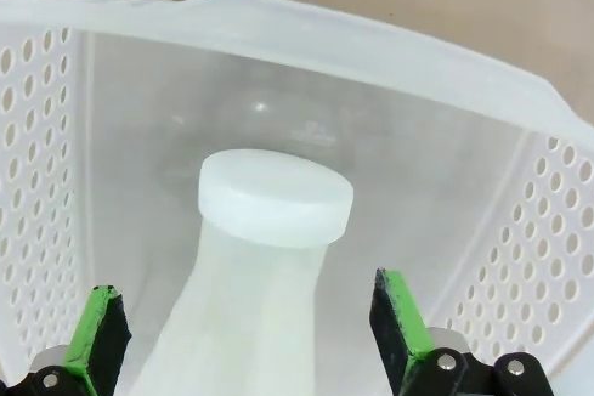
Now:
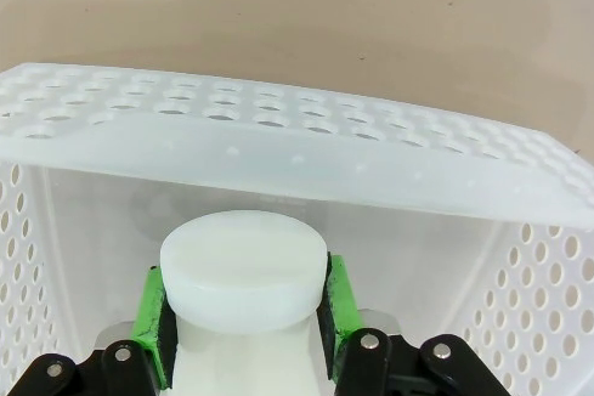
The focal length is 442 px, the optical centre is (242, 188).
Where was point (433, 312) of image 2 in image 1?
[439, 270]
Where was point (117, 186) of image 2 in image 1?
[157, 116]
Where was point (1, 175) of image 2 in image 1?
[52, 91]
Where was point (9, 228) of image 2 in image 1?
[51, 144]
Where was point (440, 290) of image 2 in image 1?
[447, 247]
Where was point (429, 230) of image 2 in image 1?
[441, 182]
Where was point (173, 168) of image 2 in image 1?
[254, 37]
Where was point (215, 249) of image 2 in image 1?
[251, 168]
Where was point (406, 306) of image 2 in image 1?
[414, 261]
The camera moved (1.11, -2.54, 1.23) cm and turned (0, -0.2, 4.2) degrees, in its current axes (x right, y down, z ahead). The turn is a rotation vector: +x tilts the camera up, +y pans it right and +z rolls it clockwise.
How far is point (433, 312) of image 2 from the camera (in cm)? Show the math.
Same point in image 1: (439, 270)
Lens distortion: too large to triangulate
Estimated depth ≈ 19.1 cm
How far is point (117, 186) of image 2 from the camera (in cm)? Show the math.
Same point in image 1: (157, 116)
Lens distortion: small
Without the rotation = (157, 116) rotated by (0, 0.2, -4.2) degrees = (154, 122)
Parallax in y = 122 − 186 = -64 px
Pixels from centre = 122 − 188 = -66 px
Depth = (focal length × move down − pixels from centre × move ahead) ÷ parallax = (442 × (-2.54) − (-66) × 1.23) ÷ (-64) = (-1122.68 − (-81.18)) ÷ (-64) = -1041.5 ÷ (-64) = 16.3 cm
